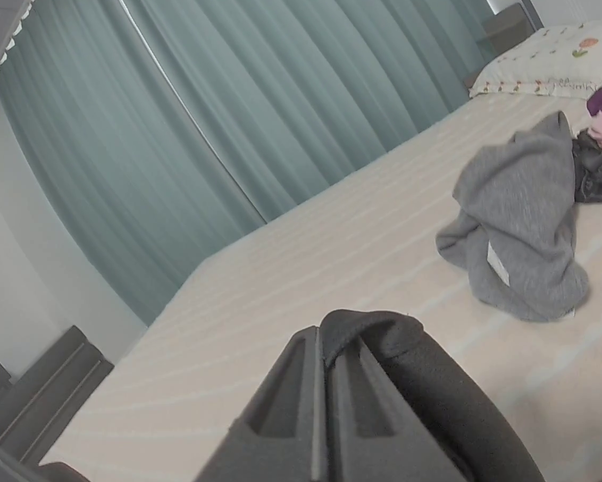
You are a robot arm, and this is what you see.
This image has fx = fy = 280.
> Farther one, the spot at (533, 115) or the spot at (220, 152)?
the spot at (220, 152)
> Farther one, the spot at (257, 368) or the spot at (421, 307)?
the spot at (257, 368)
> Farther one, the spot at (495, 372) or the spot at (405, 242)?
the spot at (405, 242)
